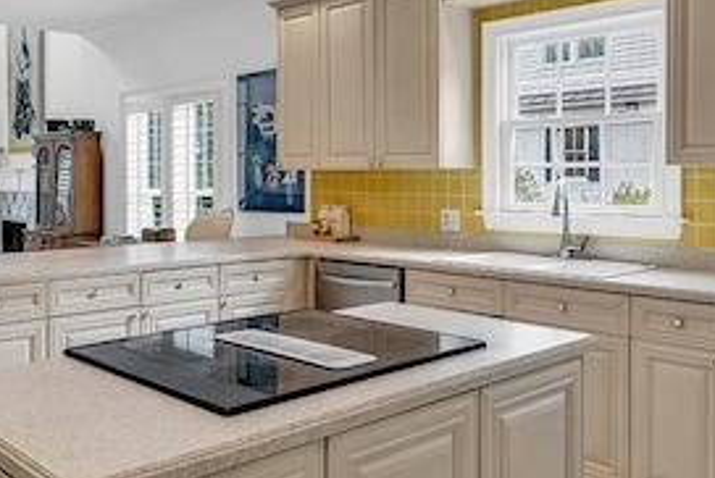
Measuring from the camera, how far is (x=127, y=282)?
3.60 metres

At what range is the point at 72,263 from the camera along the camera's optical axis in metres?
3.58

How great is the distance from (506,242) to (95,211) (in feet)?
13.4

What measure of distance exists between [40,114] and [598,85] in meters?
6.06

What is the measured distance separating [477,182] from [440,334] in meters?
2.34

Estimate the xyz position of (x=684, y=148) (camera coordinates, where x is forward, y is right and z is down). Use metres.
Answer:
(3.22, 1.24, -0.36)

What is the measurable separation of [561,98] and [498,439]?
8.30 feet

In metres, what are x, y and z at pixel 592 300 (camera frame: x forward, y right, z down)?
(3.23, 0.89, 0.23)

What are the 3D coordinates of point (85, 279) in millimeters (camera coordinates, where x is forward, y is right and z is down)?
(3429, -1183, 173)

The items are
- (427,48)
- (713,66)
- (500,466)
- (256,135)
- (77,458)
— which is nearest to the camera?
(77,458)

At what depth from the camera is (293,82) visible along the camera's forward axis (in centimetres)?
473

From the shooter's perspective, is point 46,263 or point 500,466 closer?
point 500,466

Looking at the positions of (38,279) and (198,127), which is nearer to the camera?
(38,279)

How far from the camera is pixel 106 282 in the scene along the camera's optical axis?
3519 millimetres

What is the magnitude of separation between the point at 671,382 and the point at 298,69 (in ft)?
8.74

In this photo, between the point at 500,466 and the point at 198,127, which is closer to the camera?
the point at 500,466

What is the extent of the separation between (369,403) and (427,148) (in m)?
2.70

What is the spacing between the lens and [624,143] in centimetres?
383

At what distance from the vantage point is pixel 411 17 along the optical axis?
4121 mm

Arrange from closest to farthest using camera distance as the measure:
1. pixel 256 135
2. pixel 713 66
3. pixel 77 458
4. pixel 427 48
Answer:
pixel 77 458 < pixel 713 66 < pixel 427 48 < pixel 256 135

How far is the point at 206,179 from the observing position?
19.4 ft

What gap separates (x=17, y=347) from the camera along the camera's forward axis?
3242 millimetres

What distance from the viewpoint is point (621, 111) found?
3.81m
